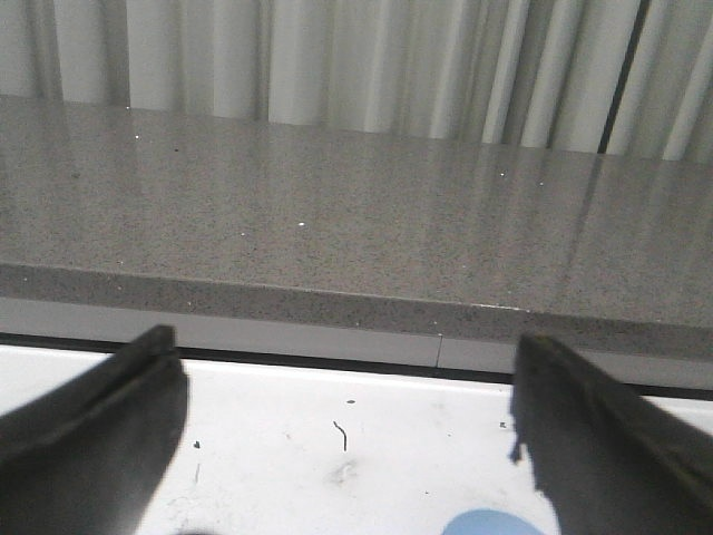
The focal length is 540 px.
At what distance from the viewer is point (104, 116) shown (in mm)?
1039

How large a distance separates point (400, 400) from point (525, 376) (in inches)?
17.87

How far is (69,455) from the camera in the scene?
76 millimetres

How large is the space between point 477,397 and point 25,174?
0.641 meters

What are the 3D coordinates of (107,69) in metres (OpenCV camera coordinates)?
(-0.502, -0.348, 1.107)

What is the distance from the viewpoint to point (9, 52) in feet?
3.505

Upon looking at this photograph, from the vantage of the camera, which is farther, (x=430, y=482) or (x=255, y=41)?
(x=255, y=41)

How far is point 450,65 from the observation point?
1045 mm

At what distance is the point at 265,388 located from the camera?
54.1 cm

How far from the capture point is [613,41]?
1.027 metres

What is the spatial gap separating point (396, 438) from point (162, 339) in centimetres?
43.0

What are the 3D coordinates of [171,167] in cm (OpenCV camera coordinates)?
(-27.6, -11.1, 81.1)

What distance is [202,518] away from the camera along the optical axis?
1.345 feet

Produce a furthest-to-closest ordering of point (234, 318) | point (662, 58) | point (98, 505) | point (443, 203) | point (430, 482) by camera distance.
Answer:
point (662, 58)
point (443, 203)
point (234, 318)
point (430, 482)
point (98, 505)

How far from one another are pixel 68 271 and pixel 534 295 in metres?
0.460

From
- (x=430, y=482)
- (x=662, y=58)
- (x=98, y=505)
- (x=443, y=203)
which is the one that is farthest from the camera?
(x=662, y=58)

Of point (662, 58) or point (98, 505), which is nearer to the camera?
point (98, 505)

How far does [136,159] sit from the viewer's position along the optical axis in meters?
0.828

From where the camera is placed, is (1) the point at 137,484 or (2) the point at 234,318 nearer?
(1) the point at 137,484

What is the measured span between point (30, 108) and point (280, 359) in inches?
31.43

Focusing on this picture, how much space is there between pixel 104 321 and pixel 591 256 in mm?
547

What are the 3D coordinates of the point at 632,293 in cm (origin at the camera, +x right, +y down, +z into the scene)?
(29.1, 5.4, 58.3)

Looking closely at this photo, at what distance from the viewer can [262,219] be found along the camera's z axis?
0.671m
